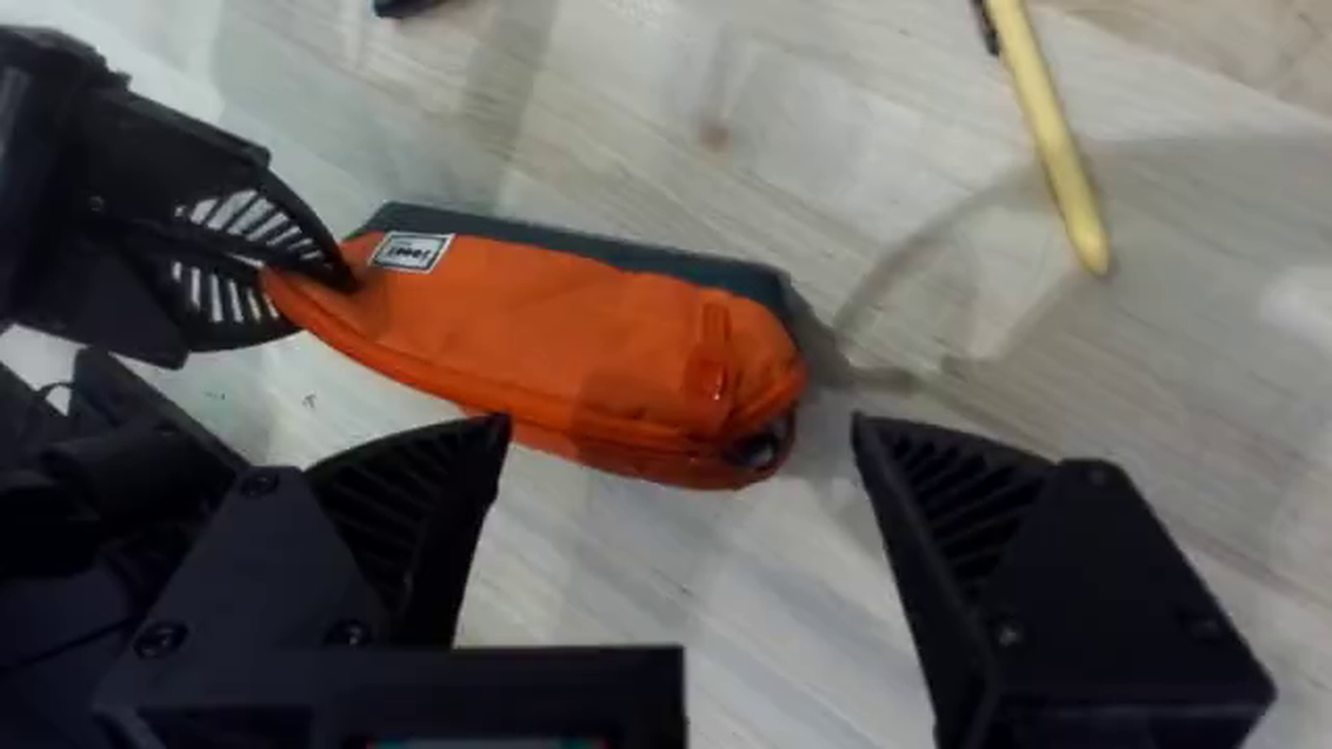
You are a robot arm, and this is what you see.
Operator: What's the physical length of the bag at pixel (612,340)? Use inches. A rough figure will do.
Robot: 8 inches
